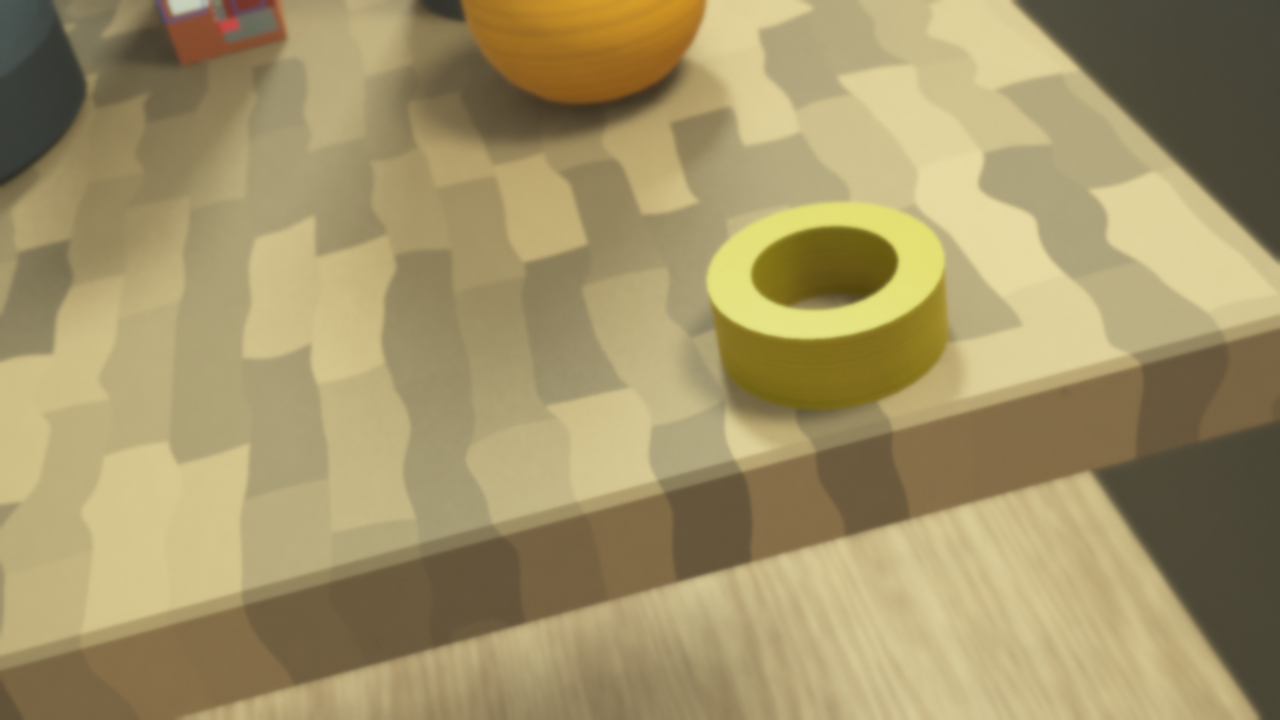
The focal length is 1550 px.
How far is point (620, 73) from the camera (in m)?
0.427
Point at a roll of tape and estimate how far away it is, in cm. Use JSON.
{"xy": [838, 340], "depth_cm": 31.5}
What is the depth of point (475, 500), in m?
0.323
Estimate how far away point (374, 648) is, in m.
0.327
